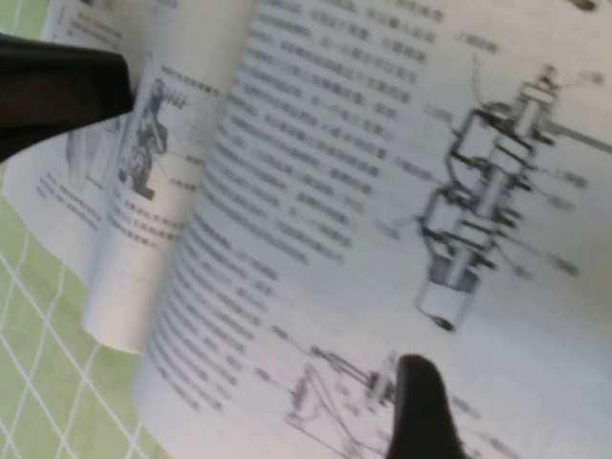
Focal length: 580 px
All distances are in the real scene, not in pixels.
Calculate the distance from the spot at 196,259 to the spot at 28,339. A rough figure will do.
182 millimeters
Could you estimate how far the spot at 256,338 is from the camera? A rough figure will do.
183 millimeters
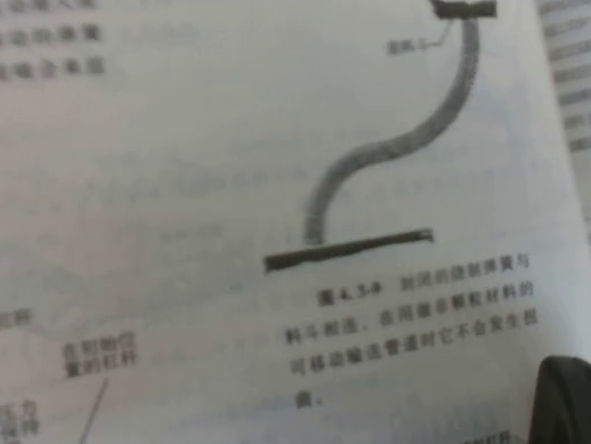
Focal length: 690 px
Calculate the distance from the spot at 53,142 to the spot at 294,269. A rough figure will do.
46 millimeters
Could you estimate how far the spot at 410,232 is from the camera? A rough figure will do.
127 millimeters
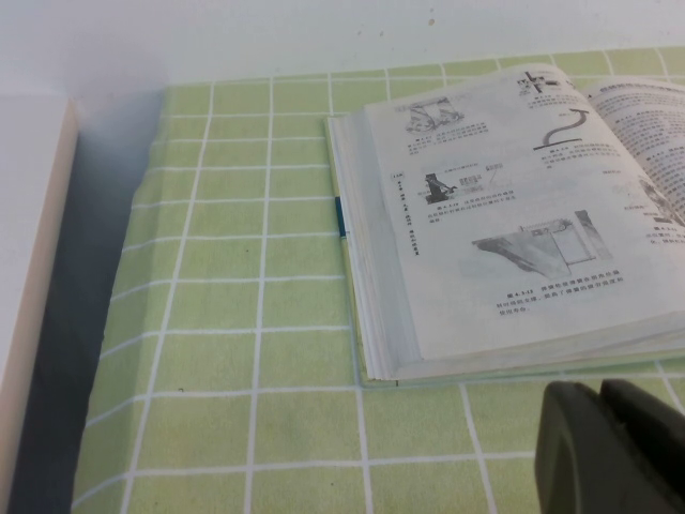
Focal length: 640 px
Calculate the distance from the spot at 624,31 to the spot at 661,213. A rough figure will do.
336 millimeters
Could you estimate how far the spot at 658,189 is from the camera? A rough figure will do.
410 millimeters
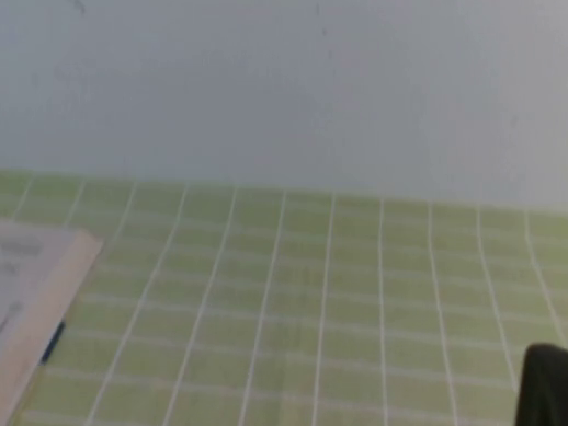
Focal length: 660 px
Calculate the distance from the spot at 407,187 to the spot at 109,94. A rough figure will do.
303 millimeters
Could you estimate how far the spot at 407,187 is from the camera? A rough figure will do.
671 millimeters
